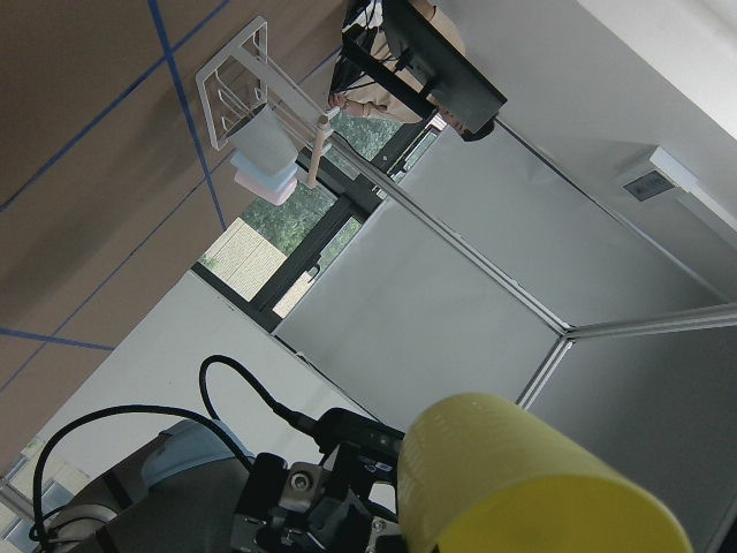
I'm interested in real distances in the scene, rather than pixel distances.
The direct distance between the spot at [714, 169] and the spot at [629, 130] works out to 41 centimetres.
Of the two, the spot at [116, 47] and the spot at [658, 515], the one nearest the camera is the spot at [658, 515].
The distance from the camera to the spot at [629, 130] is 253 centimetres.
Going straight from the spot at [658, 515] to the spot at [407, 525] covers 7 centimetres.
Along the camera's viewing axis, the spot at [407, 525] is 16 centimetres out.
Along the camera's viewing axis, the spot at [142, 204] is 85 centimetres out.
The spot at [142, 204] and the spot at [116, 47] are 35 centimetres apart.
The spot at [286, 341] is at a depth of 266 centimetres.
